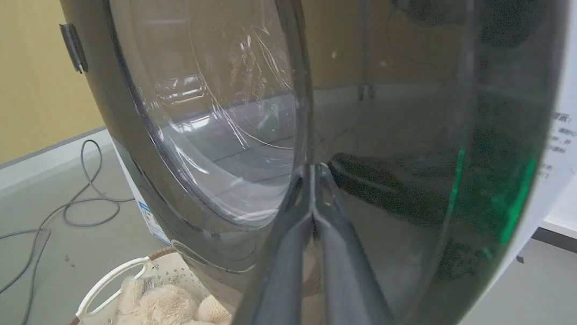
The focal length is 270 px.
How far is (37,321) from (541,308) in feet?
3.429

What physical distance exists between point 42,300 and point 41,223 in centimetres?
25.9

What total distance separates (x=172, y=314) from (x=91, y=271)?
12.97 inches

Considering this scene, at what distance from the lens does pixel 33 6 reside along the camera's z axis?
2.406 feet

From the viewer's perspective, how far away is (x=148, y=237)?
0.691 meters

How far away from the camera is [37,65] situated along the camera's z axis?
797mm

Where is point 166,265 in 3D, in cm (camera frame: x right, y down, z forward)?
(-21.3, 17.9, 47.9)

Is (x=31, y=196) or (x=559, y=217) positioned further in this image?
(x=31, y=196)

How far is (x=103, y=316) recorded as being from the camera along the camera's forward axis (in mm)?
409

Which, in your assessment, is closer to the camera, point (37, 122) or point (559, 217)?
point (559, 217)

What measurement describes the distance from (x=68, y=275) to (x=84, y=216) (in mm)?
194

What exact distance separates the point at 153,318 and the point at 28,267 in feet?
1.458

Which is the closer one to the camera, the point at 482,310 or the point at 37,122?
the point at 482,310

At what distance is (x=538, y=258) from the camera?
0.630m

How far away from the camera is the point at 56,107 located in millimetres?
880

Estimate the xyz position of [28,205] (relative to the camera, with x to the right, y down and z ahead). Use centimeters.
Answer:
(-74.9, 12.3, 78.2)

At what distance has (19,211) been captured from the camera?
76.1 centimetres

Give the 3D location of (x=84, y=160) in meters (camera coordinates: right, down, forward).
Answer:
(-0.722, -0.007, 0.969)

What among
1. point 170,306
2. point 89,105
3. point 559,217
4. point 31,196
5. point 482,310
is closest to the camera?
point 170,306

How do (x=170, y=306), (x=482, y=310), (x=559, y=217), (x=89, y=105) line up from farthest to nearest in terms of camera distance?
1. (x=89, y=105)
2. (x=559, y=217)
3. (x=482, y=310)
4. (x=170, y=306)

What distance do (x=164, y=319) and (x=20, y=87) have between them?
32.98 inches

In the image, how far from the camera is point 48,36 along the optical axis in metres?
0.791

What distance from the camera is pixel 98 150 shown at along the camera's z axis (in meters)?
1.018
